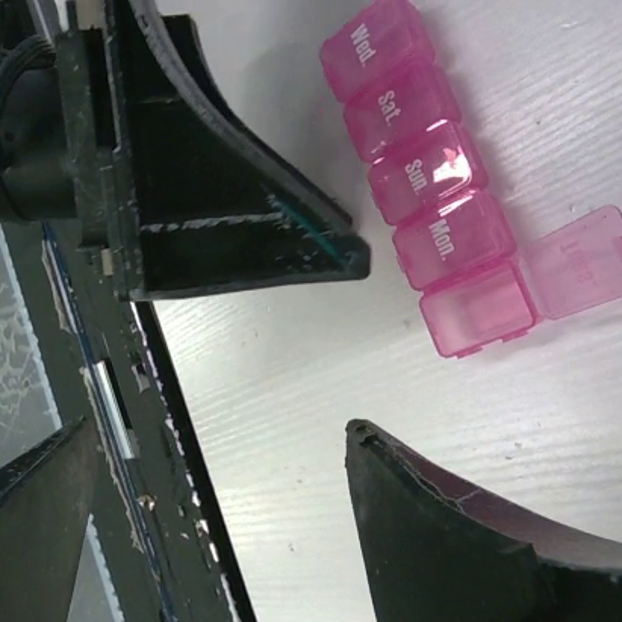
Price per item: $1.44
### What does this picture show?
A pink pill organizer with one lid open lies on a white surface near the dark fingers of a gripper.

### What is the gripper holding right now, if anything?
Nothing

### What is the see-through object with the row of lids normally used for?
It is used to sort and store pills by day of the week.

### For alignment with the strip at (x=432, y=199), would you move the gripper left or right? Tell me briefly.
Confirmed: right.

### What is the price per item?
$1.44

